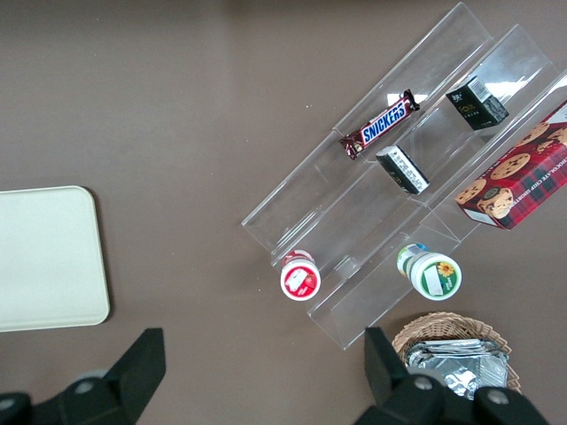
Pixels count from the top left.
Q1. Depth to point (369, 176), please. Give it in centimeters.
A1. Approximately 60.8 cm.

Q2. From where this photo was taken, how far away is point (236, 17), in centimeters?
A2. Around 58.4 cm.

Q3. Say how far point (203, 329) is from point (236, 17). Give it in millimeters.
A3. About 546 mm apart.

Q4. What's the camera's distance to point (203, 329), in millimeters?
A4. Roughly 644 mm.

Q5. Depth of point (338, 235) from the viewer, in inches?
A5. 24.5 in or so.

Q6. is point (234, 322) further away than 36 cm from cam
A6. Yes

